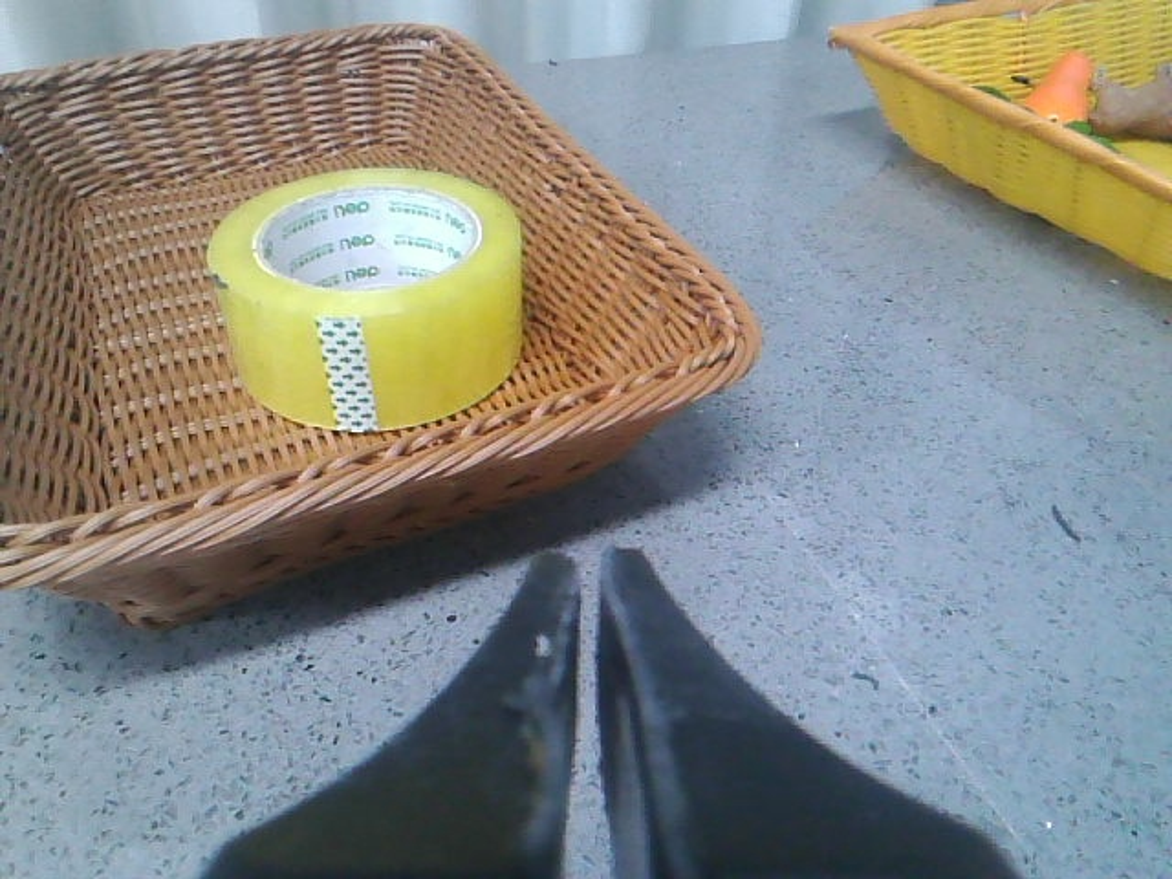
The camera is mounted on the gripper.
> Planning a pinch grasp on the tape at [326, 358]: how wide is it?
4.0 in.
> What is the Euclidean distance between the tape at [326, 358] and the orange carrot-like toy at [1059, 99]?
18.1 in.
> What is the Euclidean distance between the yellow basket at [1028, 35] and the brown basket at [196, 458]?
21.1 in.
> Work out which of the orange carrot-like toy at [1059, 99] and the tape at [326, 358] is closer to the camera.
The tape.
